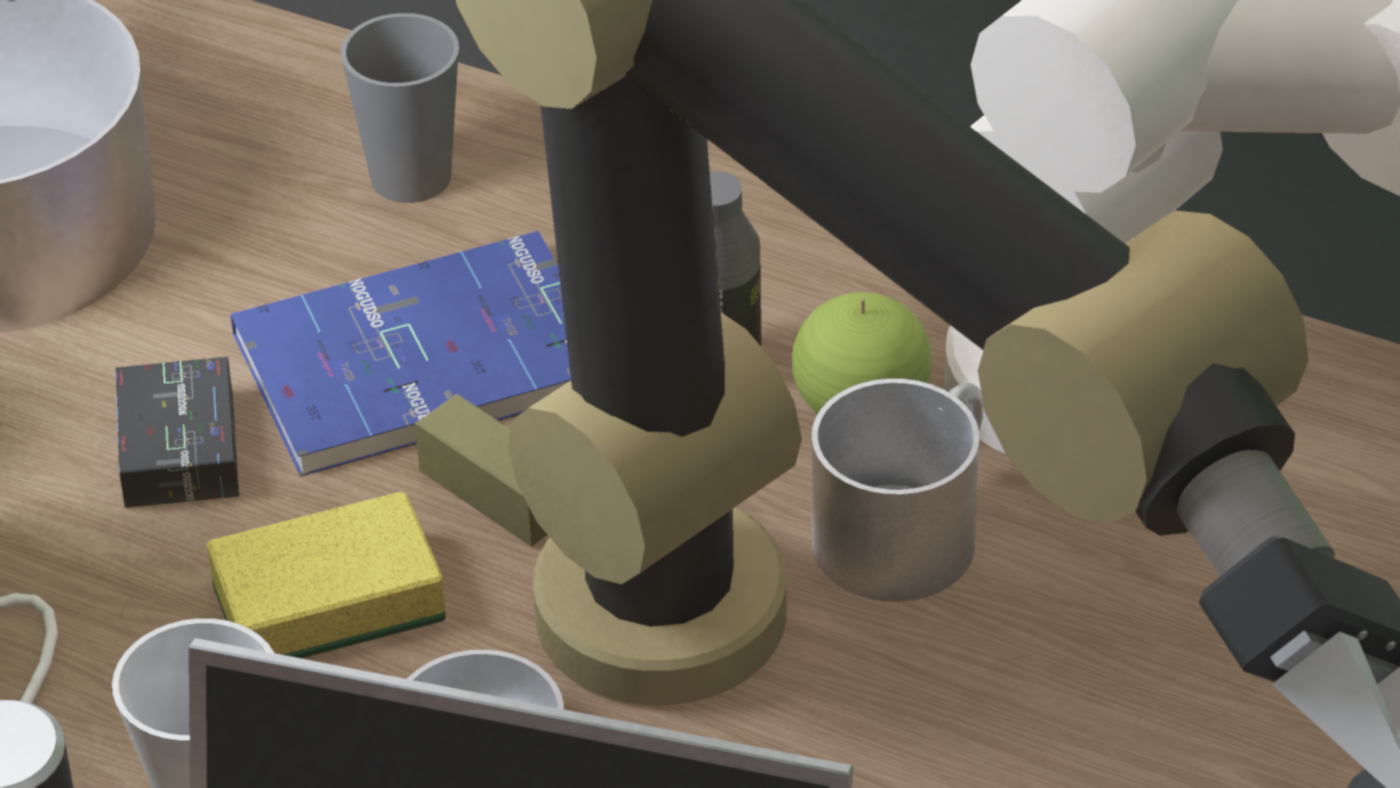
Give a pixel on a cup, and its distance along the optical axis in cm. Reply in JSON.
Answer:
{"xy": [404, 102], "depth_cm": 245.4}

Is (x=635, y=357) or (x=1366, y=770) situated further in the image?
(x=635, y=357)

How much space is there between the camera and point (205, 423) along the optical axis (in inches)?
91.93

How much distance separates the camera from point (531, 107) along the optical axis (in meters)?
2.585

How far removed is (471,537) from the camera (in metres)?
2.305

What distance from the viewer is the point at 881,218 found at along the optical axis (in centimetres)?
191.0

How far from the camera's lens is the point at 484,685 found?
7.233ft

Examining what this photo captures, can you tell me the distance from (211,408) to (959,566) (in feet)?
1.437

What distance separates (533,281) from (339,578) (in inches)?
11.07

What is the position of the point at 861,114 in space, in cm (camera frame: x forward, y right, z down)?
(191.0, 7.5, -13.0)

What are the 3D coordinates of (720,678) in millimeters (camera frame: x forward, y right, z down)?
(2201, 11, 153)

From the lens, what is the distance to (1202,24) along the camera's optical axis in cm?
216.6

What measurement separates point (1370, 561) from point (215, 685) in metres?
0.680

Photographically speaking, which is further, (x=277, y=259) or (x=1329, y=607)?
(x=277, y=259)

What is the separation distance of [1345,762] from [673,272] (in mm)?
453

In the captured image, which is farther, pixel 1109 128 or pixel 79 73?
pixel 79 73

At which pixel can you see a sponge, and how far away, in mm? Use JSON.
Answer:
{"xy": [330, 577], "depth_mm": 2235}

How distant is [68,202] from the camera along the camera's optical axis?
239.5 cm

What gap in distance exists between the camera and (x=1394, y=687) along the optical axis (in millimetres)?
1864
